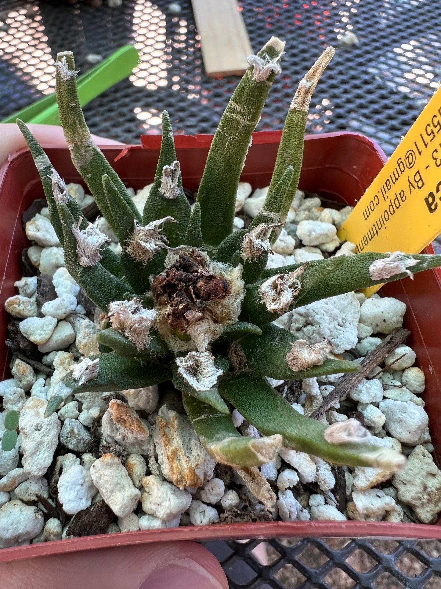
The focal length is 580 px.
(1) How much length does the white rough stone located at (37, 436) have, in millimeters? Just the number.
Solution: 14
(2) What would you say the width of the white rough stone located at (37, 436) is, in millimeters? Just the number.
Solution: 6
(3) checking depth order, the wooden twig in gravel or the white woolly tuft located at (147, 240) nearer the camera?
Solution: white woolly tuft
